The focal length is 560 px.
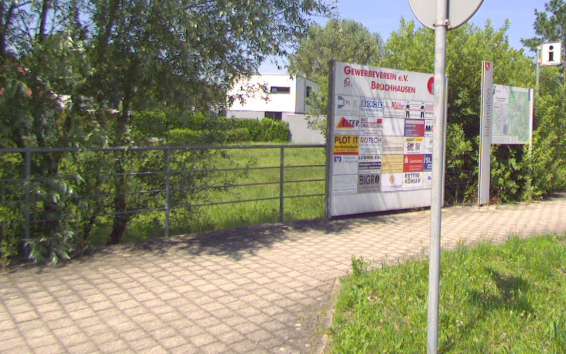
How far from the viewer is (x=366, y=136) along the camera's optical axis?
797 centimetres

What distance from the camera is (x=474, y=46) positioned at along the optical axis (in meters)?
9.84

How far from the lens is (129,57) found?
626cm

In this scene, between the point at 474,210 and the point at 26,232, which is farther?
the point at 474,210

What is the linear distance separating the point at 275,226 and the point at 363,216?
11.7 feet

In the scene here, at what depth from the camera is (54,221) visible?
20.0 feet

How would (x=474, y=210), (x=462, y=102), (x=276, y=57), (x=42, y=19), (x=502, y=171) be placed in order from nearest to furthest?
(x=42, y=19) < (x=276, y=57) < (x=474, y=210) < (x=502, y=171) < (x=462, y=102)

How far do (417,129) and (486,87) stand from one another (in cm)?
167

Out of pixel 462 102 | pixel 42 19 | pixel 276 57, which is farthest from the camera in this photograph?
pixel 462 102

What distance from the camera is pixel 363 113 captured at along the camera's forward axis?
7913mm

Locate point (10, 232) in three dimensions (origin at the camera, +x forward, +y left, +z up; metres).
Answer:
(5.90, 2.64, -0.51)

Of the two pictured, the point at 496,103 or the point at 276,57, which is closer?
the point at 276,57

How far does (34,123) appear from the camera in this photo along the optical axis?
613 centimetres

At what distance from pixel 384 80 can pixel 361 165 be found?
131 cm

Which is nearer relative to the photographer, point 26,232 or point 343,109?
point 26,232

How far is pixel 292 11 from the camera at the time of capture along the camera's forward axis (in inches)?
308

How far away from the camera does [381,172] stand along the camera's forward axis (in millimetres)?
8169

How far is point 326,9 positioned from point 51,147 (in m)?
3.70

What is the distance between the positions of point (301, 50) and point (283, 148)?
5.53ft

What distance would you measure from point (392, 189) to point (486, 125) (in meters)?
2.25

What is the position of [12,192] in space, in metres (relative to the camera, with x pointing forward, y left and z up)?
(5.75, 2.57, -0.13)

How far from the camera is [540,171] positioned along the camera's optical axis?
10.4 metres

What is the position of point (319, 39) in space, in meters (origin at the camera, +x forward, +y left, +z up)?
(7.03, -0.47, 1.67)
